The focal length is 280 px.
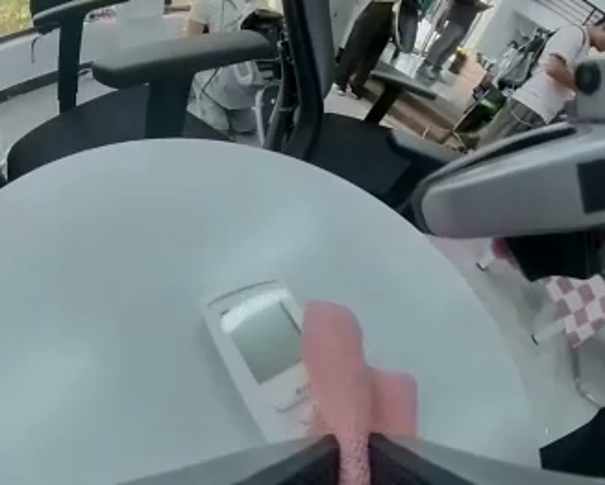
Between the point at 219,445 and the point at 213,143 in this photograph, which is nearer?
the point at 219,445

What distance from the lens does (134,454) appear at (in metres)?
0.104

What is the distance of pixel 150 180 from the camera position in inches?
9.04

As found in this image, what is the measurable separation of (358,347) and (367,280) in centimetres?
10.0

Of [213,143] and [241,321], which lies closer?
[241,321]

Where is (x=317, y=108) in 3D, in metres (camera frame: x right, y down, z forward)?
(0.025, -0.283, 0.580)

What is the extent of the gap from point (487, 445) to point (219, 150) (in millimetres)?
338

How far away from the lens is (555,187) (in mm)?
73

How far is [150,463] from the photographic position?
10.3 centimetres

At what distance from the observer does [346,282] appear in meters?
0.204

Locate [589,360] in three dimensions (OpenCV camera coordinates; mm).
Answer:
(1804, 668, 1091)

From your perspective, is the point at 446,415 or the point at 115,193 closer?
the point at 446,415

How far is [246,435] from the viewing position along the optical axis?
0.398 feet

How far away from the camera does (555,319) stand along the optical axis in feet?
3.971

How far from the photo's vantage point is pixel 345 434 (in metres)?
0.087

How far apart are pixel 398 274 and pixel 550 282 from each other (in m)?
1.300

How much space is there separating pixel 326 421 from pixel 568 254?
15.1cm

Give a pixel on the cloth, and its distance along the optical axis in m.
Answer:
[341,373], 0.103 m
